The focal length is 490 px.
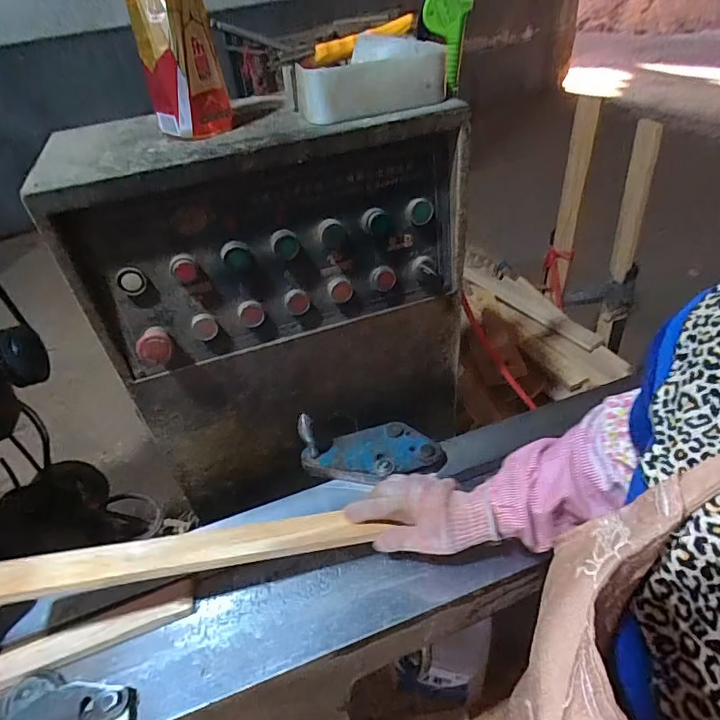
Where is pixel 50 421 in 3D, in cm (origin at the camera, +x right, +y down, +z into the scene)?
(-114.2, 22.7, 180.5)

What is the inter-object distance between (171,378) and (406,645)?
43.0 centimetres

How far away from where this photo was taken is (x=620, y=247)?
1.001m

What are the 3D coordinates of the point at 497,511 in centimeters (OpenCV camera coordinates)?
(14.8, 16.4, 53.0)

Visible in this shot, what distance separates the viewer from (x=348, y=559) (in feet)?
2.050

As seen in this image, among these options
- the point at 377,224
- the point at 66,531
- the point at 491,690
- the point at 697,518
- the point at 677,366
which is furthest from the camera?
the point at 491,690

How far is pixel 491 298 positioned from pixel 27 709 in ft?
4.113

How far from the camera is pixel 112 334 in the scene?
1.760 feet

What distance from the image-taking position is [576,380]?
110.0 centimetres

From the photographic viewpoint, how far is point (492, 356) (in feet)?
3.946

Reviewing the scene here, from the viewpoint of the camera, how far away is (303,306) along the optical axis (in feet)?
1.954

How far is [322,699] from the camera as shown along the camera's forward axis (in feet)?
2.003

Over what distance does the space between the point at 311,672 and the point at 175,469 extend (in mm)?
311

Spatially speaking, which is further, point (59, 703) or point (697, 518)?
point (59, 703)

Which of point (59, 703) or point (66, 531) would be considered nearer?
point (59, 703)

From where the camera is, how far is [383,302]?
2.060ft

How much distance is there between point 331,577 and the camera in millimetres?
600

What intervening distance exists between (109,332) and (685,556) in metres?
0.537

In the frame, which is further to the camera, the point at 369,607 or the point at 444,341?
the point at 444,341

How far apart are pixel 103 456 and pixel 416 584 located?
1691mm

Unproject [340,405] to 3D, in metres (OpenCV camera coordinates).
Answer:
(-0.029, 0.067, 0.718)

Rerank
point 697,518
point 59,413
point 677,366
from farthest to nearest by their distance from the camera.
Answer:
point 59,413 > point 677,366 > point 697,518

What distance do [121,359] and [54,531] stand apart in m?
0.610
